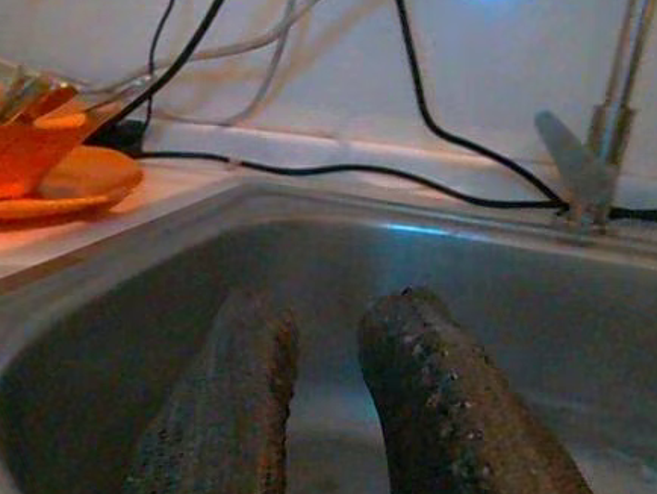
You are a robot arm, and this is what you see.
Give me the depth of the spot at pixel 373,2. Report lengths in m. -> 0.485m.
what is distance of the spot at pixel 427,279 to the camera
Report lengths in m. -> 0.435m.
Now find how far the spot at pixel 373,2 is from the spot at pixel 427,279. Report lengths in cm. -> 22.5cm.
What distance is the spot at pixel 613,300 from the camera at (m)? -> 0.406m.
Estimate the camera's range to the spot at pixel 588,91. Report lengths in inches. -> 18.2in.
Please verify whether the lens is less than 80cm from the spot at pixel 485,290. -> Yes.
